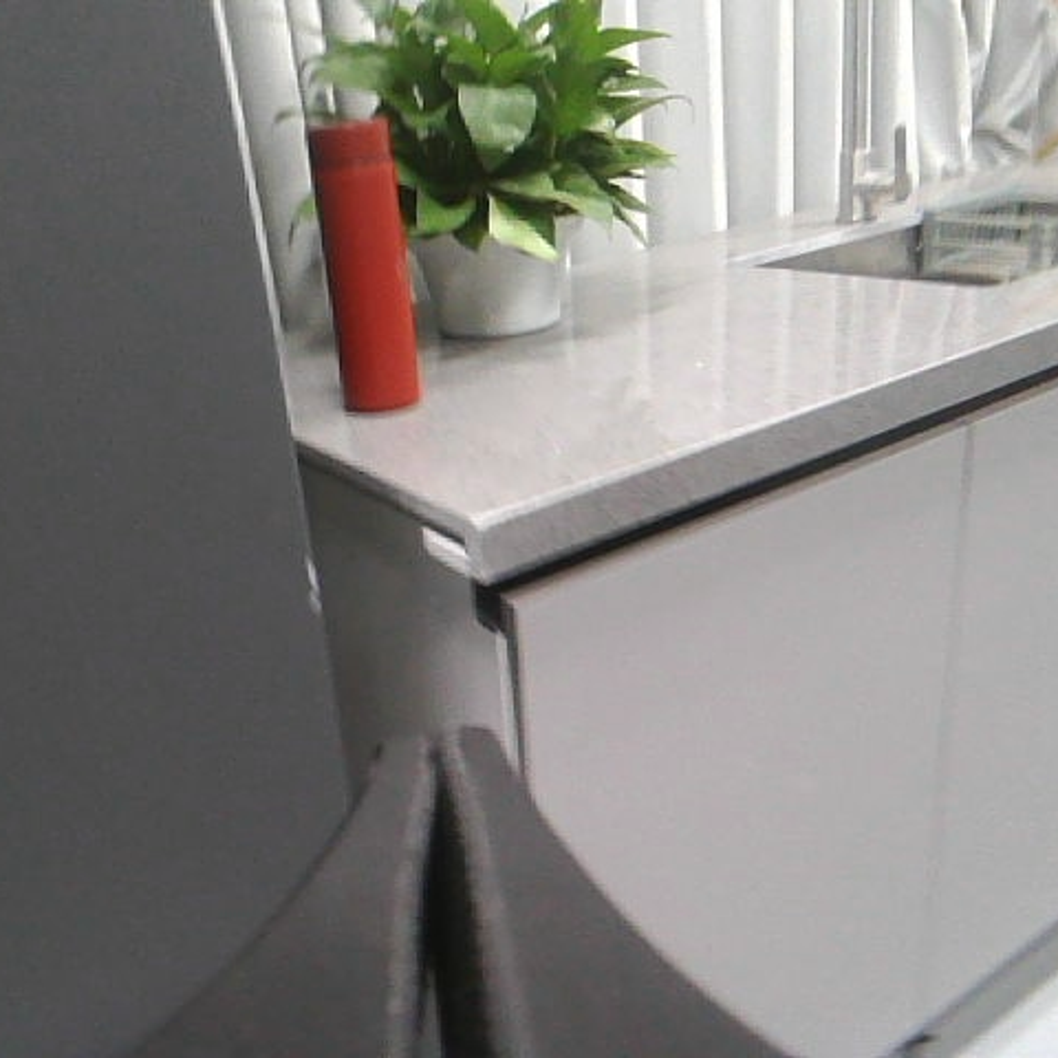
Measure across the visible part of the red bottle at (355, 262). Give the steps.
True span ~ 7.0 cm
Opposite edges: (326, 267), (407, 255)
Span in the image = sqrt((407 - 326)**2 + (267 - 255)**2) = 82 px
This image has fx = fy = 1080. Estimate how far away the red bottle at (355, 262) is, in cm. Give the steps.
Distance = focal length * true span / span in the image = 1080 * 7.0 / 82 = 92.2 cm
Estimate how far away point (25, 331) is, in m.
0.475
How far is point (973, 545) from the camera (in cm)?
102.1
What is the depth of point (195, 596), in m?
0.562
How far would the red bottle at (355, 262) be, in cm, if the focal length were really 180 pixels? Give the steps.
Distance = focal length * true span / span in the image = 180 * 7.0 / 82 = 15.4 cm
